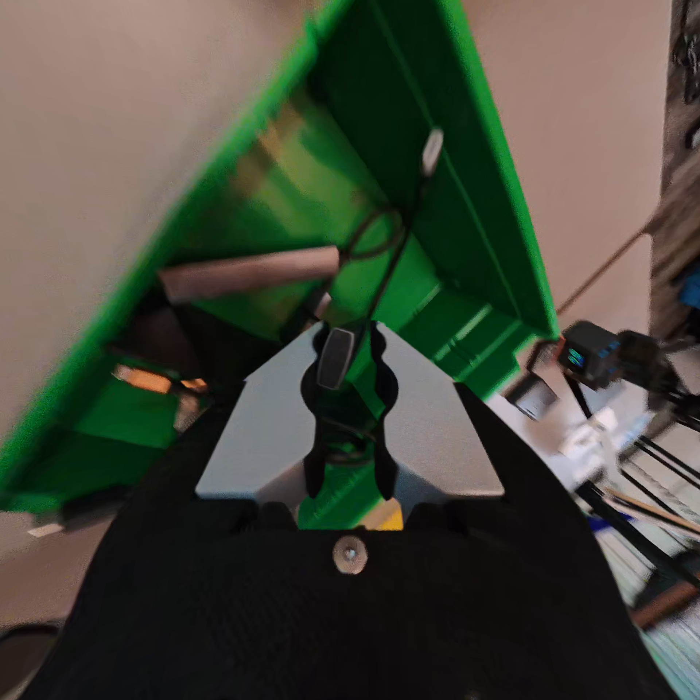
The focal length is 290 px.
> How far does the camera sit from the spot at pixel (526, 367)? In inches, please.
17 inches
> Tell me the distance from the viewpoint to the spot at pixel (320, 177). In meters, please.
0.18 meters
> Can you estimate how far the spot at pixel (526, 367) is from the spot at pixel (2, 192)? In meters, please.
0.53 meters
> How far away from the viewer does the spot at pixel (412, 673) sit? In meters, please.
0.04 meters
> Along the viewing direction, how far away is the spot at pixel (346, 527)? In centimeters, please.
24 centimeters
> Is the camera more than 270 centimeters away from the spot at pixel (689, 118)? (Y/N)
N
